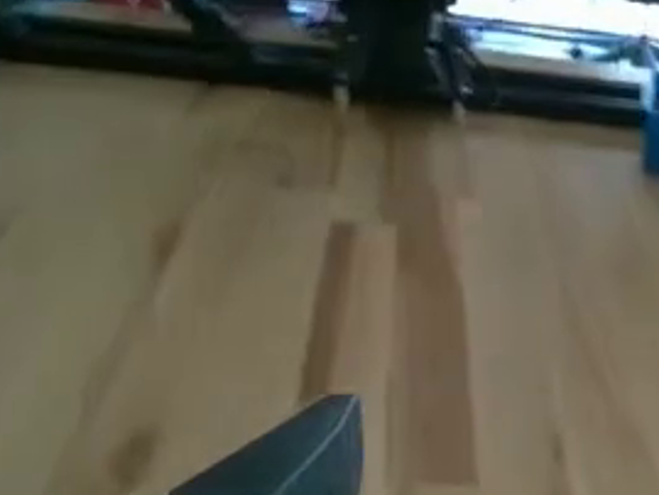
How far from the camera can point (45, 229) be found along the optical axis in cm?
53.0

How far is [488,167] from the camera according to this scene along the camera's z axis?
638 mm

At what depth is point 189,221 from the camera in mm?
547

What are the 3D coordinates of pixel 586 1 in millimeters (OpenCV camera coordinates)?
(1074, -1038, 3237)

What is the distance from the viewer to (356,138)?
2.190 ft

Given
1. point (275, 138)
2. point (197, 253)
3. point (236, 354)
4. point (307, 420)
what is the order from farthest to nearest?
1. point (275, 138)
2. point (197, 253)
3. point (236, 354)
4. point (307, 420)

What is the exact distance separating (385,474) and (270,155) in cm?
32.9

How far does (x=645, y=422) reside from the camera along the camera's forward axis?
39.2 centimetres

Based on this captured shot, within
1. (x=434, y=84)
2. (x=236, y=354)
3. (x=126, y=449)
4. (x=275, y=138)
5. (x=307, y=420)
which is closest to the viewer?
(x=307, y=420)

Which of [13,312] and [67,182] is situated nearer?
[13,312]

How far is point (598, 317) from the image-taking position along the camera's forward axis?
0.471 meters

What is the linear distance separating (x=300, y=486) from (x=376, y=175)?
54.1 cm

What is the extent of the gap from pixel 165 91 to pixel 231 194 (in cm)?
18.8

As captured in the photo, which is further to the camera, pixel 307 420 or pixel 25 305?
pixel 25 305

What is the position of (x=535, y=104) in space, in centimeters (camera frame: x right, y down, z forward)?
(19.3, -13.5, 73.2)

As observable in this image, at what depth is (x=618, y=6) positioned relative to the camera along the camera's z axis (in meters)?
3.234

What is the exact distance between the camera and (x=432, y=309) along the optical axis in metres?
0.471

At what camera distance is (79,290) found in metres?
0.477

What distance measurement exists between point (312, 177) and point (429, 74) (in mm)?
189

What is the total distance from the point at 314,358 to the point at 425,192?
0.684 feet

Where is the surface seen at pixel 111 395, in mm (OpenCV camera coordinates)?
(-101, 71, 405)

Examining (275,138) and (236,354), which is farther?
(275,138)

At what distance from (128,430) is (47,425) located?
0.035 metres
